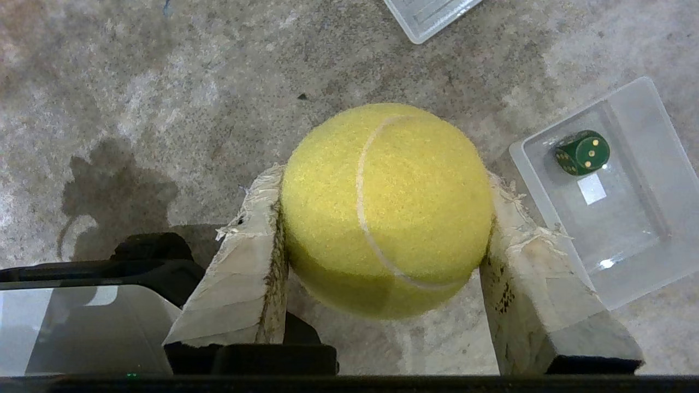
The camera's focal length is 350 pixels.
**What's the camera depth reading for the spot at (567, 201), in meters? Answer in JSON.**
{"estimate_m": 0.534}

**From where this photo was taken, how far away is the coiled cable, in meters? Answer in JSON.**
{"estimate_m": null}

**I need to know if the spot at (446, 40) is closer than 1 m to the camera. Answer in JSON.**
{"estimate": true}

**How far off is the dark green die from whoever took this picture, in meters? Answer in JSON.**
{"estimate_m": 0.473}

